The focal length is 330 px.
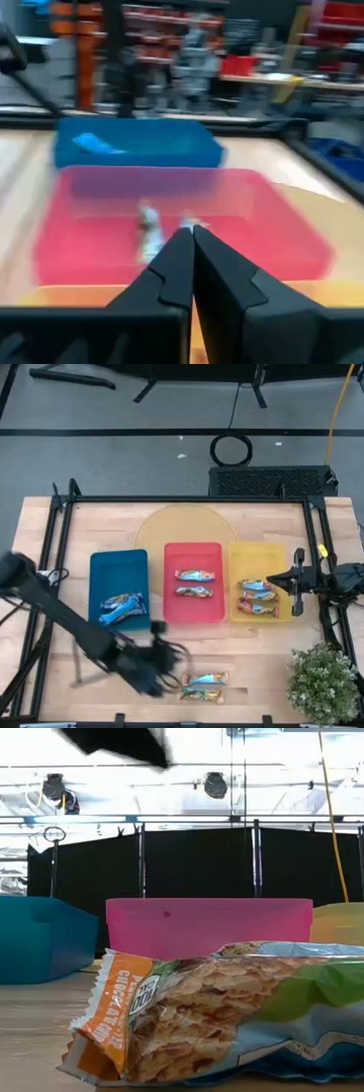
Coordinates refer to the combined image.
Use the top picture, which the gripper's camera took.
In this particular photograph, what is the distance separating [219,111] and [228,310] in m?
2.98

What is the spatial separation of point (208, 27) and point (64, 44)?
1103 millimetres

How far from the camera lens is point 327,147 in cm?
283.1

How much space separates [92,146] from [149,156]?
0.12 m

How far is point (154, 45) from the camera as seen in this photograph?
2095 millimetres

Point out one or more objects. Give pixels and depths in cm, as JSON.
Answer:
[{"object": "yellow tray", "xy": [71, 296], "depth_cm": 21.6}]

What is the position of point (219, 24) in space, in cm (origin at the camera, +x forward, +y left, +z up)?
(208.6, -23.5, 99.5)

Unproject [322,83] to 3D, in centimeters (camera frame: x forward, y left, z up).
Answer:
(237.8, -98.9, 69.7)

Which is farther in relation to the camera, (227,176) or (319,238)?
(227,176)

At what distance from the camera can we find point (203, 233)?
0.322 feet

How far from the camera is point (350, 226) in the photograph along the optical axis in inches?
18.35

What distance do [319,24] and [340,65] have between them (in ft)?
3.36

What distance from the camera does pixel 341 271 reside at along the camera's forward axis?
37.4 centimetres

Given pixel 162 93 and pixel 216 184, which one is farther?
pixel 162 93

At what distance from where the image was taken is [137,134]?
2.004 ft

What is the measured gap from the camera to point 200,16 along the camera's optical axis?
2044 mm

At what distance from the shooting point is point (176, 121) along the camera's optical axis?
2.042 feet

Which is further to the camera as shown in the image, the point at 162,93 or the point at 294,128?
the point at 162,93
